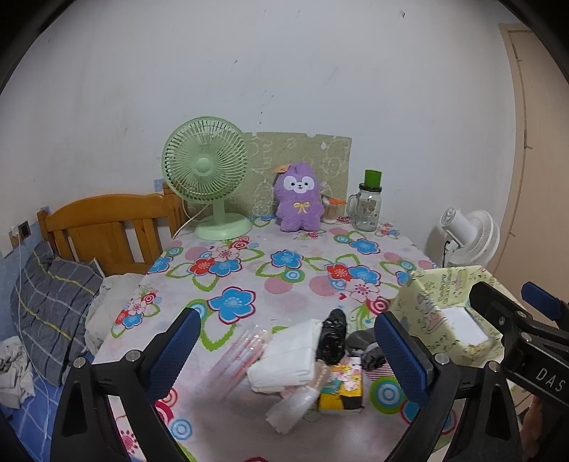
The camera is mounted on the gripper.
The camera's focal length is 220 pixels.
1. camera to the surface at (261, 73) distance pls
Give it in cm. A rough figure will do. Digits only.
52
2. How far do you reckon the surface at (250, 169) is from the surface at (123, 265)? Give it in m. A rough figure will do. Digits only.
0.68
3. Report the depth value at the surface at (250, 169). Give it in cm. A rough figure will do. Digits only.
68
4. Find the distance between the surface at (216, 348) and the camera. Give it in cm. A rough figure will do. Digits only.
28
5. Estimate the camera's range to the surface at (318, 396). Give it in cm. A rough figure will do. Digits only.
20
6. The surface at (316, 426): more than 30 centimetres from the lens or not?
nope
